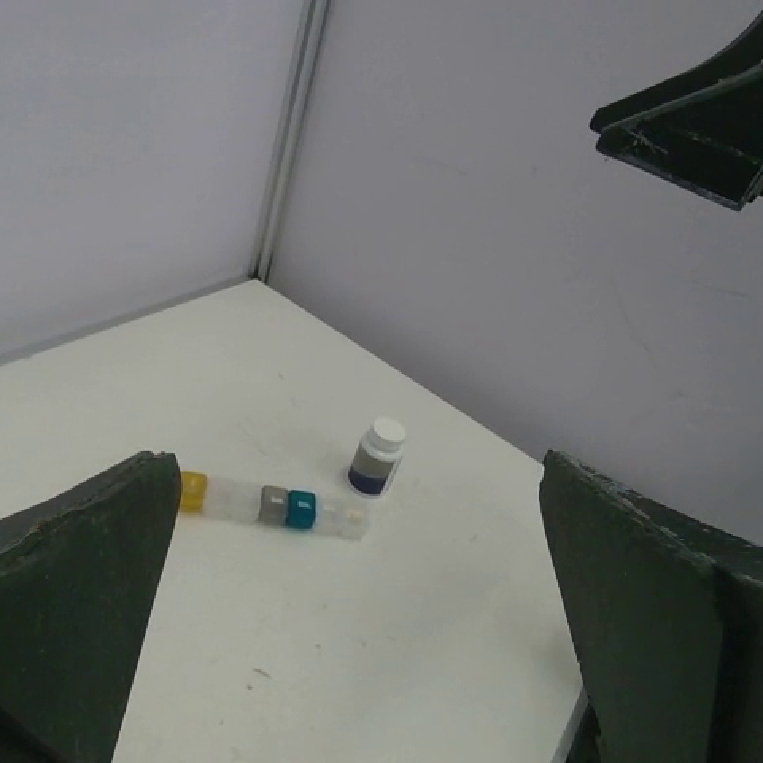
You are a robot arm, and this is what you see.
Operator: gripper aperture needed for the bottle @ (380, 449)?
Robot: Roughly 4.5 cm.
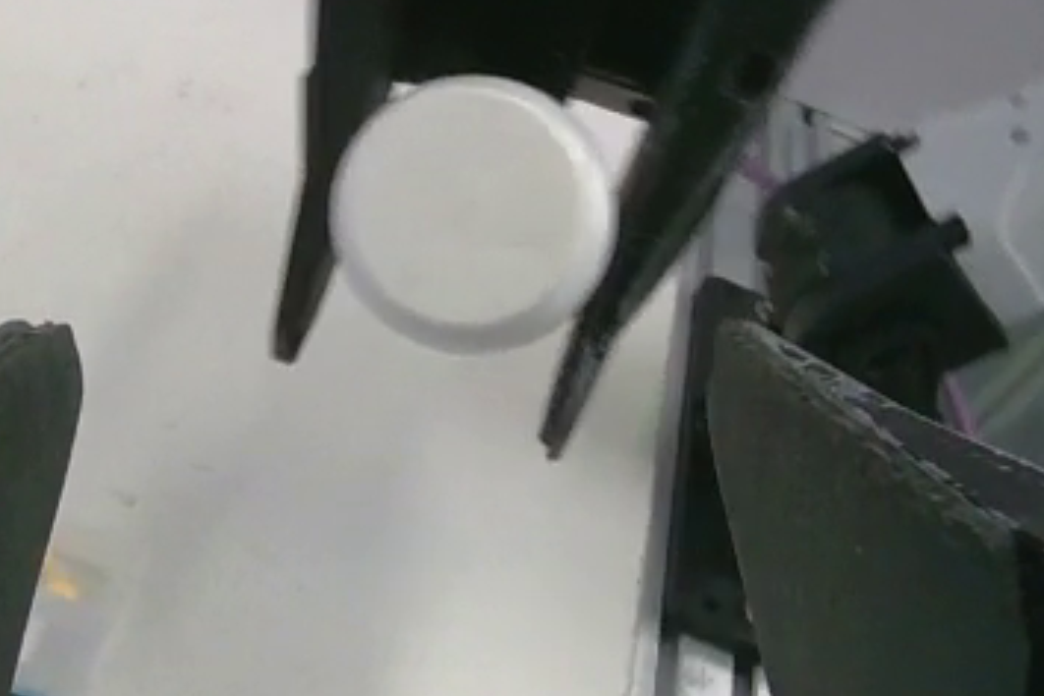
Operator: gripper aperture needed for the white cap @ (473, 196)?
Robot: Roughly 4.4 cm.
